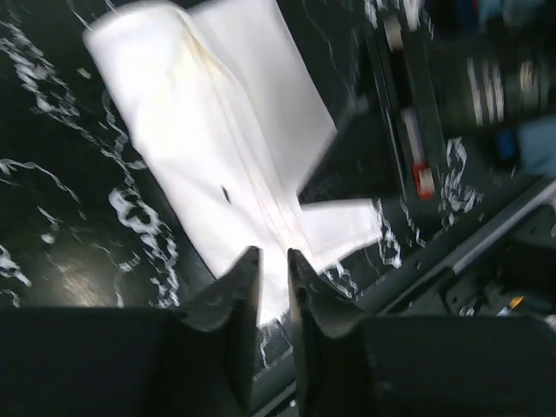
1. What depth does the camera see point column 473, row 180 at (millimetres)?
384
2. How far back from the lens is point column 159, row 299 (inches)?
10.9
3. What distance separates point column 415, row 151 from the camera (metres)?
0.186
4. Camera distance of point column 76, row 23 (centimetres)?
24.9
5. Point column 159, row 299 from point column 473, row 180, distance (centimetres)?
35.4
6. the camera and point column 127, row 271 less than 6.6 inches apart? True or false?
False.
